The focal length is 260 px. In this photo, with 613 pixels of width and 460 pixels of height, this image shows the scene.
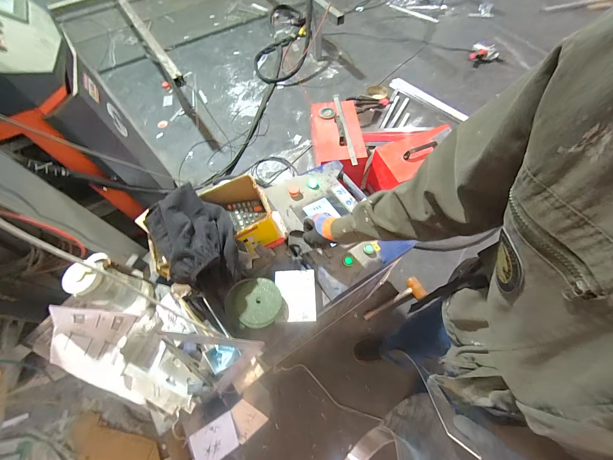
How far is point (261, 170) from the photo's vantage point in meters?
1.66

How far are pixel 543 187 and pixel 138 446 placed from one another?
153.1cm

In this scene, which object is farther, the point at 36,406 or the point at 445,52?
the point at 445,52

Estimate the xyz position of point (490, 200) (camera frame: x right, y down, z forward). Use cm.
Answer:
(22.7, -3.6, 32.3)

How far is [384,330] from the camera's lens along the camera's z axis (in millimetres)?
1240

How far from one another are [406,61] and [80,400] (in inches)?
117.82

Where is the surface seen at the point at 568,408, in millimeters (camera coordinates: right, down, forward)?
(214, 146, 215)

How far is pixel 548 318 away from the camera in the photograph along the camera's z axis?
0.760 feet

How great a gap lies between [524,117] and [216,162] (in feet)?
5.70

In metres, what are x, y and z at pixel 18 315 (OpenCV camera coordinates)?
(-0.997, 0.294, 0.907)

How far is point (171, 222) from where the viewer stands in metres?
0.59

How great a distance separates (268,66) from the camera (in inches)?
82.08

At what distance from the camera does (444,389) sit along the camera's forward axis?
0.49 metres

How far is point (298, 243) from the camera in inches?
26.79

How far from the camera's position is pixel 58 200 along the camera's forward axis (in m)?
0.83

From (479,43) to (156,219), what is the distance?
9.019 feet

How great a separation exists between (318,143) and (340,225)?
2.820ft

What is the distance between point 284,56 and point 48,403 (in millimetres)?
2794

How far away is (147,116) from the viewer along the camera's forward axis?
73.61 inches

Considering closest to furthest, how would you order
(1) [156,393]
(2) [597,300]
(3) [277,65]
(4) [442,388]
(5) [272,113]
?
1. (2) [597,300]
2. (4) [442,388]
3. (1) [156,393]
4. (5) [272,113]
5. (3) [277,65]

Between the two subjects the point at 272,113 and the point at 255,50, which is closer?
the point at 272,113

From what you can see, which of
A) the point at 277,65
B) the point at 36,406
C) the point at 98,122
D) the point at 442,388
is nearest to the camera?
the point at 442,388

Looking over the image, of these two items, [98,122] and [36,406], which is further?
[36,406]
